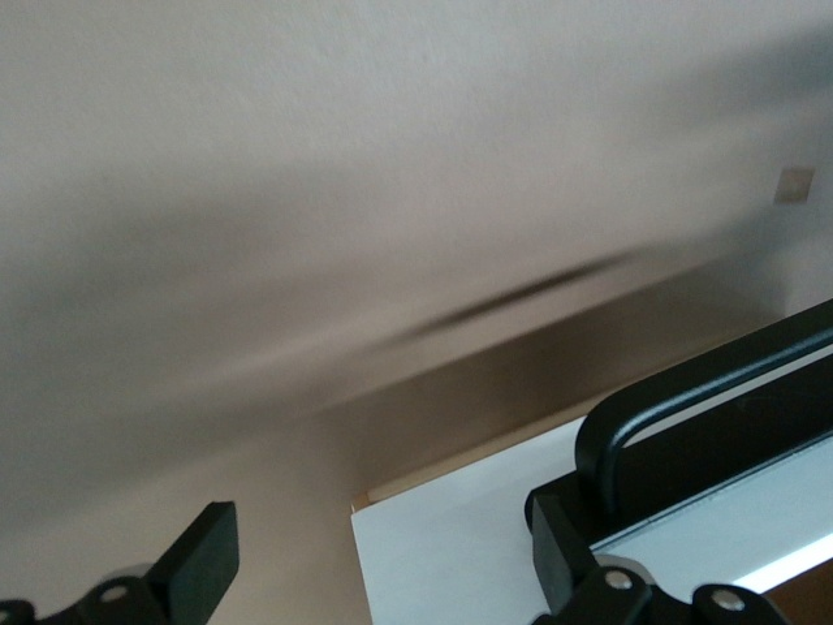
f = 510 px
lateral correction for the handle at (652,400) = right
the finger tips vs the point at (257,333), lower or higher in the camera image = lower
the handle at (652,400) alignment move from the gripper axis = 8.9 centimetres to the right, then 3.3 centimetres up
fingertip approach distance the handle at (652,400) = 1.0 centimetres
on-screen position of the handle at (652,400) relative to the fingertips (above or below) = above
